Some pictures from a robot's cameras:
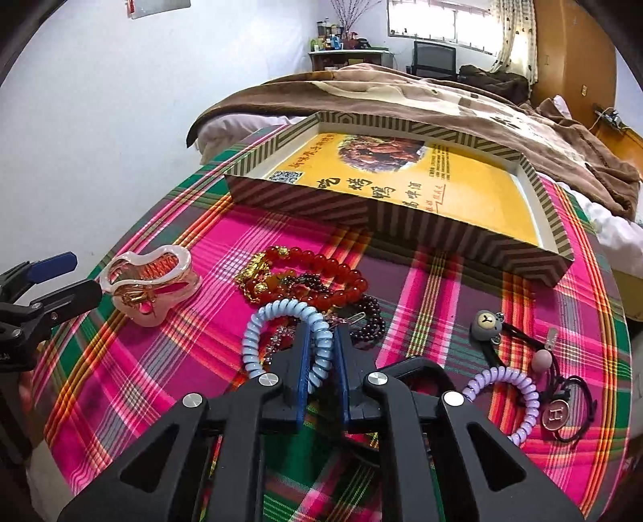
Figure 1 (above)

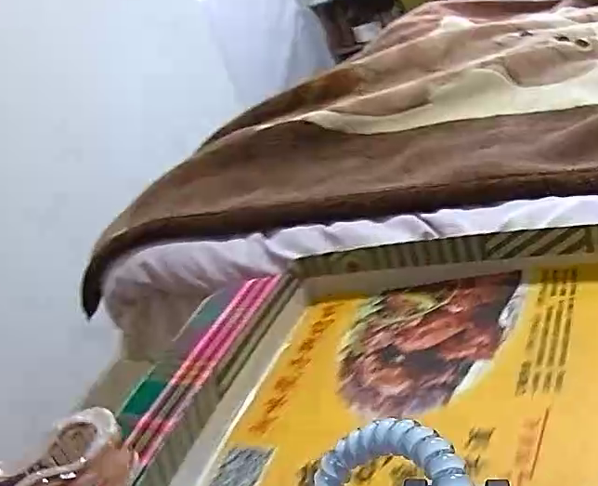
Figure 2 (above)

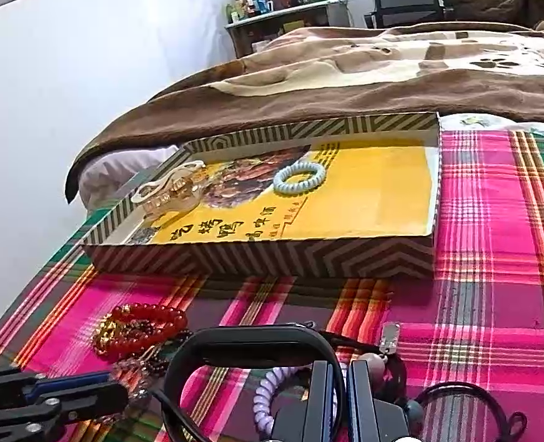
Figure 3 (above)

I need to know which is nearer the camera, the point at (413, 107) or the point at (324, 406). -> the point at (324, 406)
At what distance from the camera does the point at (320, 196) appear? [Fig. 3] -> around 34.7 cm
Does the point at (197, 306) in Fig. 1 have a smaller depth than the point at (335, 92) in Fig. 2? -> yes
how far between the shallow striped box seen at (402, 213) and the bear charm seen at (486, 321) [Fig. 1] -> around 9.3 cm
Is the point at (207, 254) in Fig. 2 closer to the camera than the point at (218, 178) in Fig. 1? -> no
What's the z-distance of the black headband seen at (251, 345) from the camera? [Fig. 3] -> around 12.3 cm
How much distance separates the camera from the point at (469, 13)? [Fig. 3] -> around 182.5 cm
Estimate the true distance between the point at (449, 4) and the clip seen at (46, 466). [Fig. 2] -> around 183.7 cm
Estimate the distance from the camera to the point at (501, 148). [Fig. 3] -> around 34.8 cm
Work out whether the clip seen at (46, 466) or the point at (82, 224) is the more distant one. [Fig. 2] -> the point at (82, 224)
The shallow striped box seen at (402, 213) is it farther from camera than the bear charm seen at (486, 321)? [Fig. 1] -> yes
